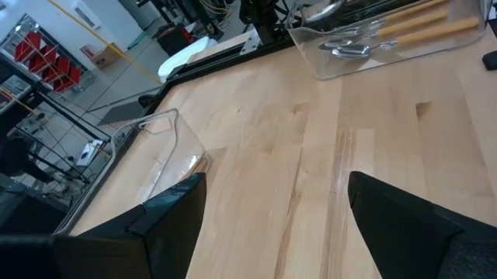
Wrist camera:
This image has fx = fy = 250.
The lateral shift required before the jaws line up with the long yellowish handle at (437,31) is 25.9 cm to the right.
On the wrist cam picture, the long yellowish handle at (437,31) is away from where the fingers aim, vertically, by 8.4 cm up.
Projected onto the approach axis, the distance from the fingertips to the long yellowish handle at (437,31) comes to 29.7 cm.
